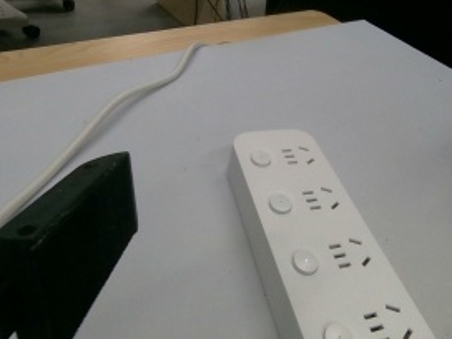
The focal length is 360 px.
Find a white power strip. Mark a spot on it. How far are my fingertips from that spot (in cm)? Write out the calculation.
Where the fingertips would meet: pixel (290, 165), depth ≈ 11.2 cm
White power strip: pixel (339, 299), depth ≈ 18.3 cm
Forward = object depth - fingertip depth = 18.3 - 11.2 = 7.1 cm
Right of the fingertips ≈ 3.2 cm
Down from the fingertips ≈ 7.3 cm
Distance = √(forward² + right² + down²) = √(7.1² + 3.2² + 7.3²) = 10.7 cm
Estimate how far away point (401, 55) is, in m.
0.50
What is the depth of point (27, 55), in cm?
38.8
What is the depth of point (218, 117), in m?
0.33
